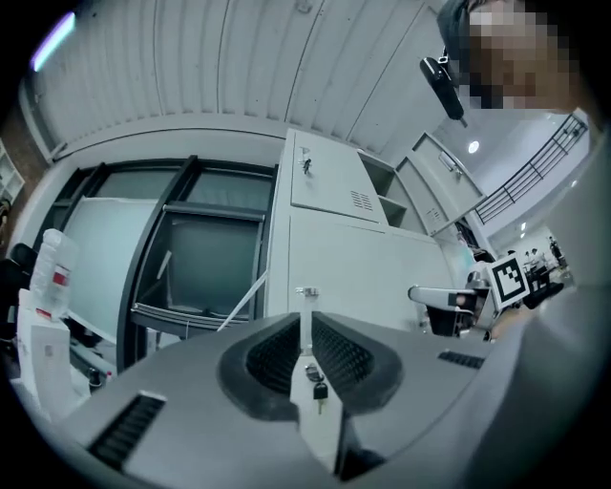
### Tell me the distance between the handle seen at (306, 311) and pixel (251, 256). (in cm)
Looks like 91.3 centimeters.

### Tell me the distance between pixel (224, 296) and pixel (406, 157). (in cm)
Looks like 141.4 centimeters.

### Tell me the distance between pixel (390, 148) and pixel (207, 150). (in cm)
Looks like 207.4 centimeters.

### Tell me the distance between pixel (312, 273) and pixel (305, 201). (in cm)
Looks like 16.8 centimeters.

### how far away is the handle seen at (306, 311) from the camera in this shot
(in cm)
Maybe 22.0 centimeters.

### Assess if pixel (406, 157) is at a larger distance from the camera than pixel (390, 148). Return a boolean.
False

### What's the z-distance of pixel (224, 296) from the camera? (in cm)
93.5 centimeters.

